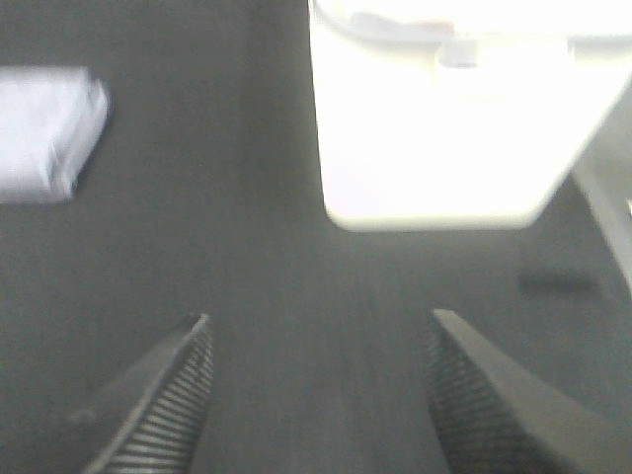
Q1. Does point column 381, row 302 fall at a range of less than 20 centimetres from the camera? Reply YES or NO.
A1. NO

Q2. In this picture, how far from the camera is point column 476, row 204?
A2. Estimated at 46.2 centimetres.

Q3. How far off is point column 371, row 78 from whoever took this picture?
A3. Point column 371, row 78 sits about 33.8 centimetres away.

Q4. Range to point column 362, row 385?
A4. Estimated at 37.5 centimetres.

